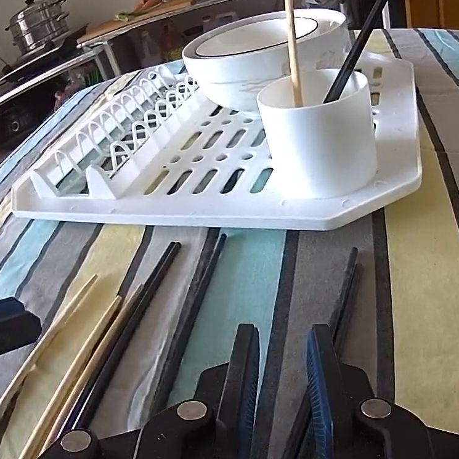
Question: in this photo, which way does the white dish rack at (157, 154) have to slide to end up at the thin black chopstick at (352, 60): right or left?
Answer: right

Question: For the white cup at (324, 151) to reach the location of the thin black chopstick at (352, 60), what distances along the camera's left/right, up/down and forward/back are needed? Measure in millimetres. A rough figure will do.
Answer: 20 millimeters to the right, 64 millimeters up, 10 millimeters forward

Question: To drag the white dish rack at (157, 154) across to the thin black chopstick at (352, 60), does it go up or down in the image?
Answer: up

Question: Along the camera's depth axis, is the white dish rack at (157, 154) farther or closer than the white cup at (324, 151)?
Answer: farther

